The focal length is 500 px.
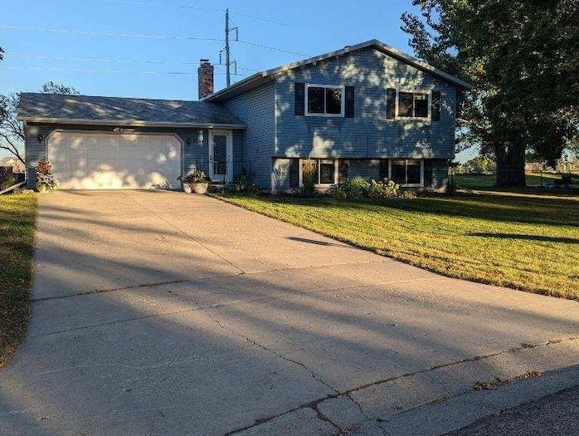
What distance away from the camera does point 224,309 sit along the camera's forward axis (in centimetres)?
577

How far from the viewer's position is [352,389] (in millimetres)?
3867

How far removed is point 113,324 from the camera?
17.2ft

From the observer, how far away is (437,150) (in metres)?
21.4

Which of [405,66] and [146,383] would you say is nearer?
[146,383]

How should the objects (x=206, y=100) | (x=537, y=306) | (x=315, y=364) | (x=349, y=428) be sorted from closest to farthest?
(x=349, y=428) → (x=315, y=364) → (x=537, y=306) → (x=206, y=100)

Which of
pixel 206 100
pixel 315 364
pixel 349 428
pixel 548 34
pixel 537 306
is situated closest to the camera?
pixel 349 428

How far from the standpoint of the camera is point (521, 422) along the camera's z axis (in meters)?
3.38

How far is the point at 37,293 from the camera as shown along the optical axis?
630 centimetres

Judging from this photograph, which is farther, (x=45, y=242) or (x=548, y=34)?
(x=548, y=34)

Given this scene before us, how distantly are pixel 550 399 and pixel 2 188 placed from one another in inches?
763

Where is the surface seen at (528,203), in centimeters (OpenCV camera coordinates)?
(912, -60, 1923)

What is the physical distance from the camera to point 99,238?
9818 mm

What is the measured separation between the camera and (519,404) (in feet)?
12.0

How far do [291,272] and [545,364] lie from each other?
3.85 meters

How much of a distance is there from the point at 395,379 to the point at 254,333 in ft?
5.07

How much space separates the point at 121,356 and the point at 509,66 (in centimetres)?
1977

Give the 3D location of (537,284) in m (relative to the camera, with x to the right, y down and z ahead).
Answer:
(3.38, 0.89, 6.95)

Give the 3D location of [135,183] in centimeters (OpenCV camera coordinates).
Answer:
(-609, -140, 1967)

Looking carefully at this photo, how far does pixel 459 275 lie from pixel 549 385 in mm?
3501

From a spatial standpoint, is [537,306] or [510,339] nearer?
[510,339]

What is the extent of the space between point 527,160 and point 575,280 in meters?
39.0

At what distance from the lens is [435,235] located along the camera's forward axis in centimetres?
1096
